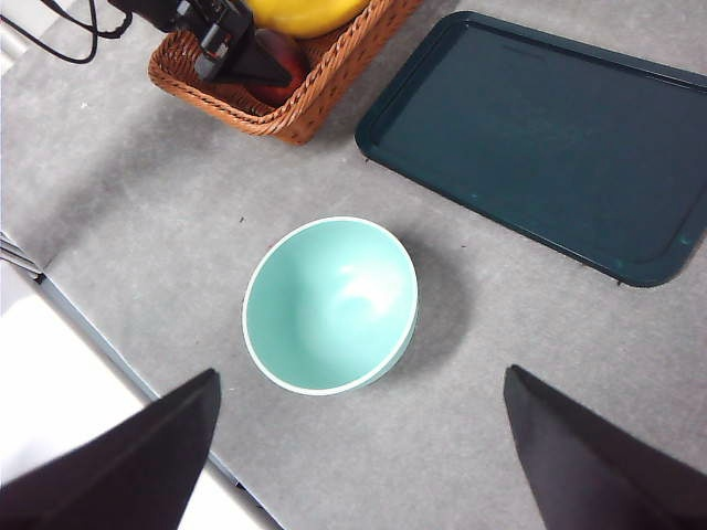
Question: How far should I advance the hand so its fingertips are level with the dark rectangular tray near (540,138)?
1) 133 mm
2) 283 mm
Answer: 2) 283 mm

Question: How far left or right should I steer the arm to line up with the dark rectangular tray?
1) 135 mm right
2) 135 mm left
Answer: 1) 135 mm right

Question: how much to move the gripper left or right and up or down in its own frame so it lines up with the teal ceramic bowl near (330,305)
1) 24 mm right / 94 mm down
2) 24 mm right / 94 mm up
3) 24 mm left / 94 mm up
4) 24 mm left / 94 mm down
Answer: 4) 24 mm left / 94 mm down

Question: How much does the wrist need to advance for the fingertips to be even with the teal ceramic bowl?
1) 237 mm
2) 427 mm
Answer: 1) 237 mm

